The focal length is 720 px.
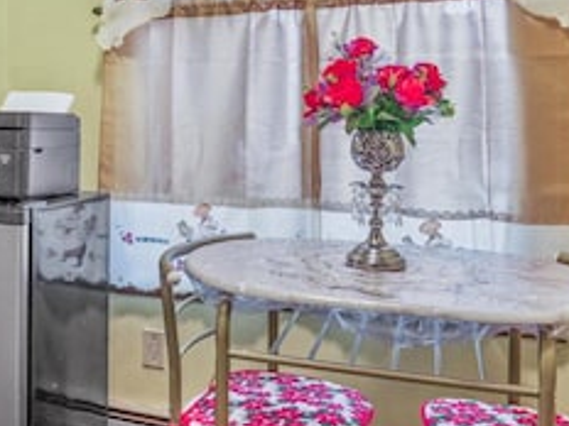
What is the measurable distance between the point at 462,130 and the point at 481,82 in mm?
140

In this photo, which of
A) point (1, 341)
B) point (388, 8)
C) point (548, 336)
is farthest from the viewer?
point (388, 8)

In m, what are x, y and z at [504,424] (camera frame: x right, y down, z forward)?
(0.44, 0.43, 1.77)

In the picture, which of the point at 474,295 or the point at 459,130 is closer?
the point at 474,295

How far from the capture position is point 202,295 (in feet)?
7.38

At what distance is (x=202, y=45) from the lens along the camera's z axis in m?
2.19

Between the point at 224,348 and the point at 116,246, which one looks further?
the point at 116,246

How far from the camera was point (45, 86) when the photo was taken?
7.82 ft

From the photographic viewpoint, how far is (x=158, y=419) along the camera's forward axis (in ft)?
7.96

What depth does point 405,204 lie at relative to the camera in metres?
2.13

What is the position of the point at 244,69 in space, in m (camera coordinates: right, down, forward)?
(-0.13, -0.43, 2.17)

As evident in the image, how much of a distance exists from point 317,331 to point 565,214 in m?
0.74

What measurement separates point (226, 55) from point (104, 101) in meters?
0.44

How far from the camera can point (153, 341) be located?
7.86ft

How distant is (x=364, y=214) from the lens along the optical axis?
7.00 feet

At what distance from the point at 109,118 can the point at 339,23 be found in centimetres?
78

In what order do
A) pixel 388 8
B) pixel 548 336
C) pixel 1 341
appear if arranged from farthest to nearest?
pixel 388 8 > pixel 1 341 > pixel 548 336

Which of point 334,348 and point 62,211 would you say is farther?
point 334,348

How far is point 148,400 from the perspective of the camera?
7.99 feet

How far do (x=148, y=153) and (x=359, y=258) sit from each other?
823 millimetres

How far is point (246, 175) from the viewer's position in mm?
2198

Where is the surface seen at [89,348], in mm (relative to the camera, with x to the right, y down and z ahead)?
(-570, 392, 2103)

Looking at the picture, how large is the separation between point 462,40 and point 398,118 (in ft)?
1.58
